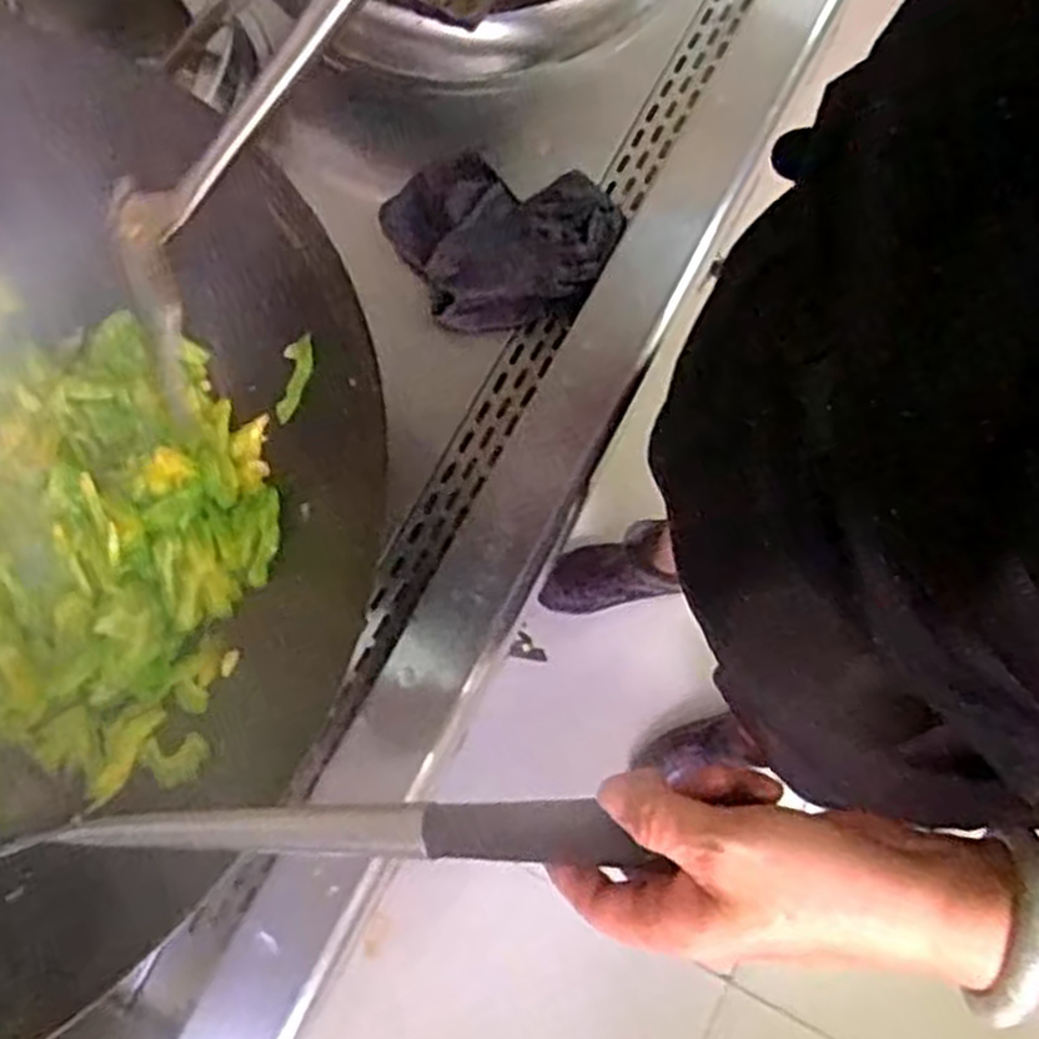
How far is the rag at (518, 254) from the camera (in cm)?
82.8
